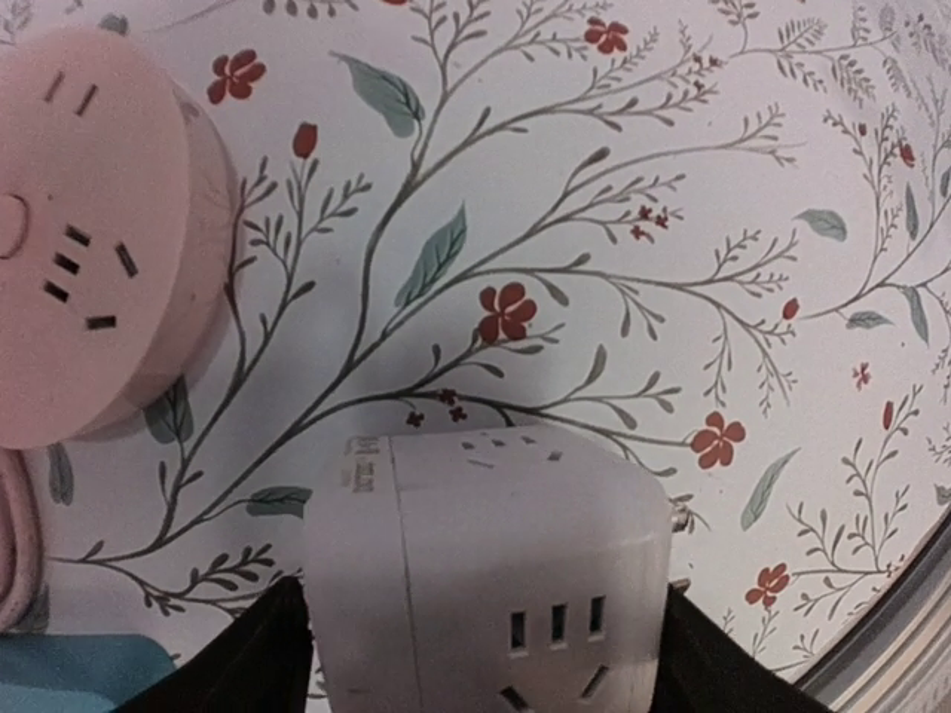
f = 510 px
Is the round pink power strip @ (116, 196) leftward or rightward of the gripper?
Left, no doubt.
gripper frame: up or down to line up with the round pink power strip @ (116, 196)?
It's up in the gripper's frame.
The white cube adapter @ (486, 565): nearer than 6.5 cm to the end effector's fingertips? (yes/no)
yes
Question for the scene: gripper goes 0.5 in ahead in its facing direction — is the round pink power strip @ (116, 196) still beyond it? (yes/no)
yes
